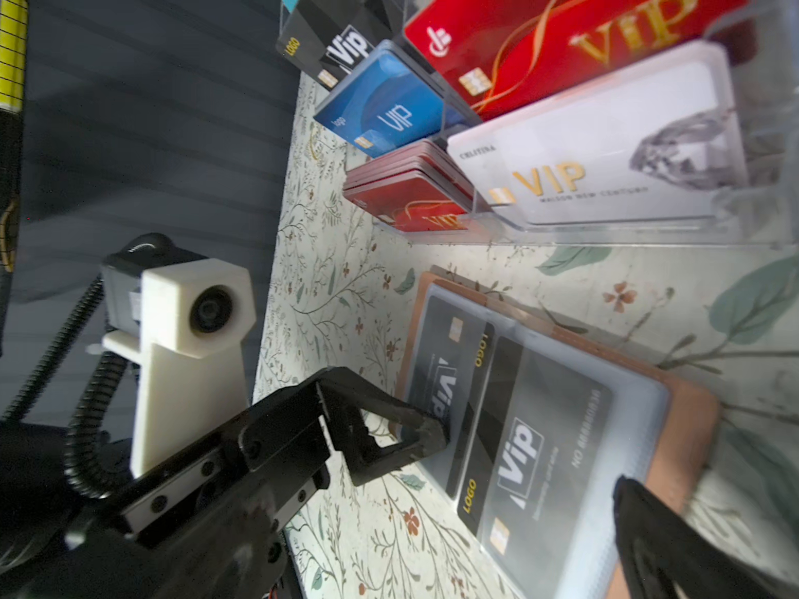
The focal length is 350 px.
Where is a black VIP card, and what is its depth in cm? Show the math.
Pixel: (546, 407)
Opposite edges: (498, 562), (557, 362)
Apparent size = sqrt((557 - 498)**2 + (562 - 362)**2) = 209 px
Real size ~ 8.5 cm
Depth = focal length * real size / apparent size = 350 * 8.5 / 209 = 14.2 cm
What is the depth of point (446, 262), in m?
0.212
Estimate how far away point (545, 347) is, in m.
0.139
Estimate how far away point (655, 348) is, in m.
0.117
